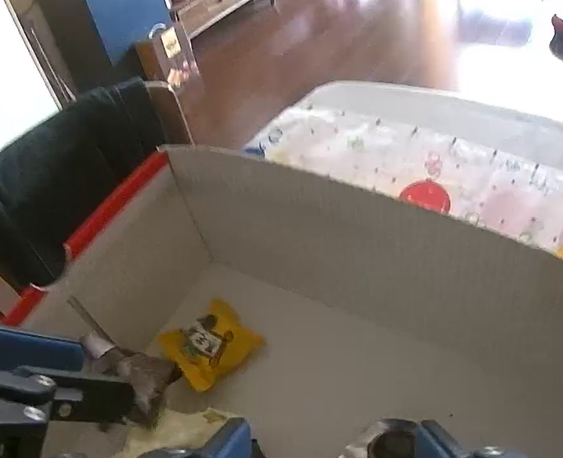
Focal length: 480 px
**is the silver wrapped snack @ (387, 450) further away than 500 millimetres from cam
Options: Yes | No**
No

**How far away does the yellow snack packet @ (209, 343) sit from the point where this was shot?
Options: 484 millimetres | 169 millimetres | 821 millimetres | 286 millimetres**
286 millimetres

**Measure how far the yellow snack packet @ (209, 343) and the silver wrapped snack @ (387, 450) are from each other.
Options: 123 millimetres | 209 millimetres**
123 millimetres

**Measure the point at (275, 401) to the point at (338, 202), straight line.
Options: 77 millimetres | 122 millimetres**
122 millimetres

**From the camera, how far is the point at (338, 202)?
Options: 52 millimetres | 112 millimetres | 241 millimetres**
241 millimetres

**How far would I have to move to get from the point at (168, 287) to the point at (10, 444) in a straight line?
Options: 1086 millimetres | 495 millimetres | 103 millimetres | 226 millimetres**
226 millimetres

